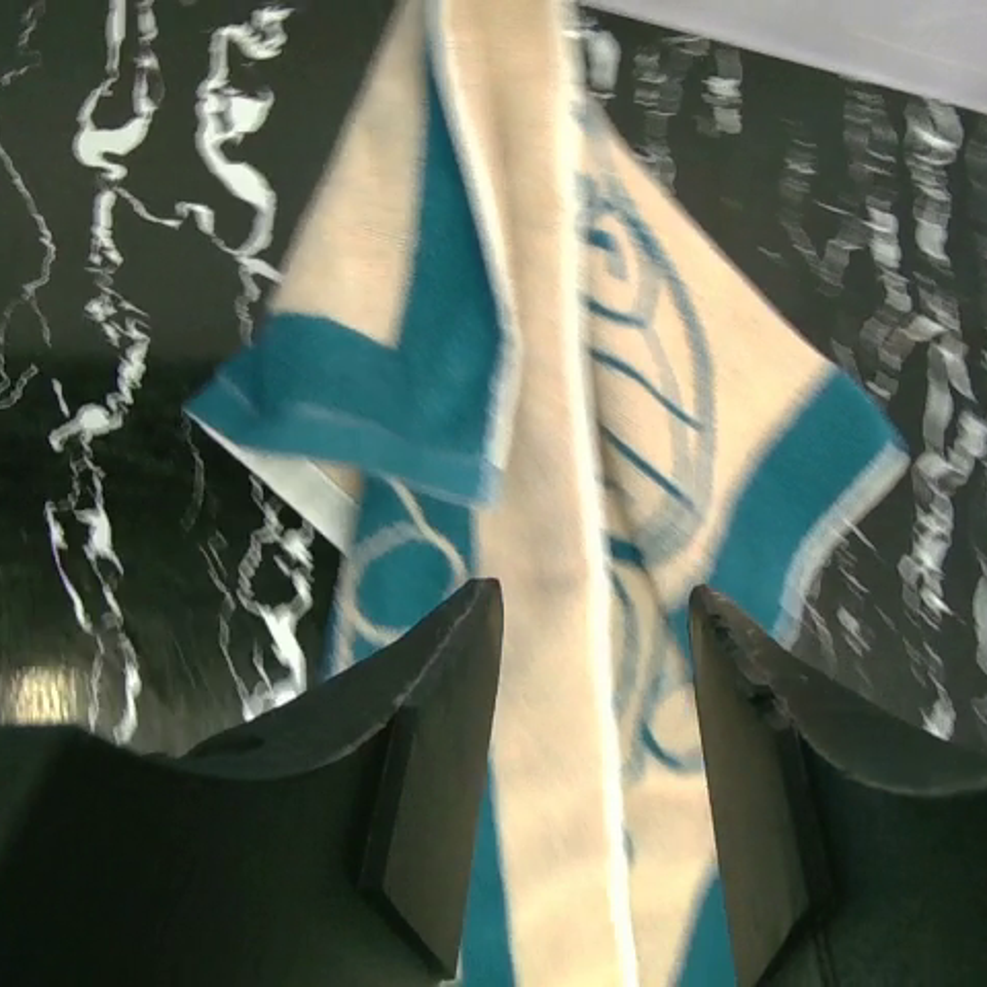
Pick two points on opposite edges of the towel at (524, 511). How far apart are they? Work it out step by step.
Real span ≈ 24.0 cm
Edges: (336, 602), (829, 365)
Span in the image = √((829 − 336)² + (602 − 365)²) = 547 px
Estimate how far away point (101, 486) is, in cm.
27.8
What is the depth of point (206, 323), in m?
0.293
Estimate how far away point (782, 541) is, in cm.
36.5
